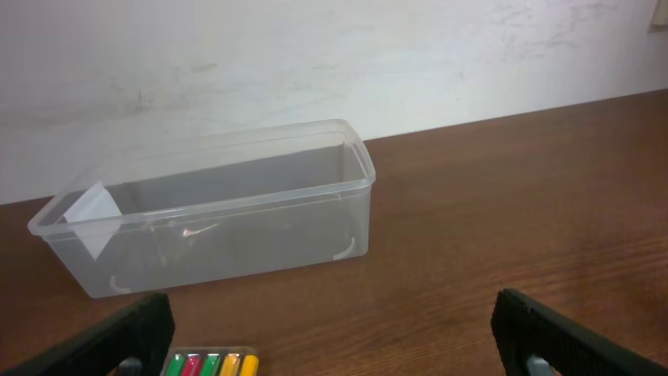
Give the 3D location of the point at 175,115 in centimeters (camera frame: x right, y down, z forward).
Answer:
(-26.6, -12.3, 56.3)

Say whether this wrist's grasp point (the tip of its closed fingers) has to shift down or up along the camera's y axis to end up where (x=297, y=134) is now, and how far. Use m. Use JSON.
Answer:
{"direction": "up", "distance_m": 0.113}

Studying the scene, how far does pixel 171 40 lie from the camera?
0.514 m

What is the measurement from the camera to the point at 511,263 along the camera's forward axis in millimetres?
341

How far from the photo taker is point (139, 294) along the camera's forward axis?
35.1 centimetres

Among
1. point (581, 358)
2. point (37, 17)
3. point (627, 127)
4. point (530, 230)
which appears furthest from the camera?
point (627, 127)

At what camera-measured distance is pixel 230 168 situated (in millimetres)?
523

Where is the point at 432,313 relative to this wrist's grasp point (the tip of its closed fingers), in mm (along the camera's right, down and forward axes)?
(87, 76, 203)

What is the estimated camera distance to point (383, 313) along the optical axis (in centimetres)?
30.3

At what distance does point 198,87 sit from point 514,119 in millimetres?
603

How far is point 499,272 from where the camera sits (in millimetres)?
334

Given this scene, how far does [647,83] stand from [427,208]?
0.706m

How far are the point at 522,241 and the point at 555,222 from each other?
0.193 feet

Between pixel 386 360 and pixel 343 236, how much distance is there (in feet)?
0.403

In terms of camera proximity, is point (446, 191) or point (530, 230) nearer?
point (530, 230)

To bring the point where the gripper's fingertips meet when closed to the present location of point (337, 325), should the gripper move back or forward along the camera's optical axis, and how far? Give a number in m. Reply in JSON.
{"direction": "forward", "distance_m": 0.202}

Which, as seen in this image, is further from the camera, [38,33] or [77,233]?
[38,33]

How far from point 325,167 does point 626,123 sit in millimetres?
571

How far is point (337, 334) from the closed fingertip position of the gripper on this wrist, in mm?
213

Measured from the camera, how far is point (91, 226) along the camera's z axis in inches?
11.37

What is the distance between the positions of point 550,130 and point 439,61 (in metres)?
0.244

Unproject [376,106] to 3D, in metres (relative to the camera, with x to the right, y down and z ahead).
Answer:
(0.077, -0.155, 0.635)

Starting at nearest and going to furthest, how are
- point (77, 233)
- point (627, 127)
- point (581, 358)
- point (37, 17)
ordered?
point (581, 358), point (77, 233), point (37, 17), point (627, 127)

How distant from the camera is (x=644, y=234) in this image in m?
0.361

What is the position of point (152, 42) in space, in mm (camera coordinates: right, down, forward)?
(-276, -223, 510)

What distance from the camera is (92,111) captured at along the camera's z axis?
0.532 m

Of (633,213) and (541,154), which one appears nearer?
(633,213)
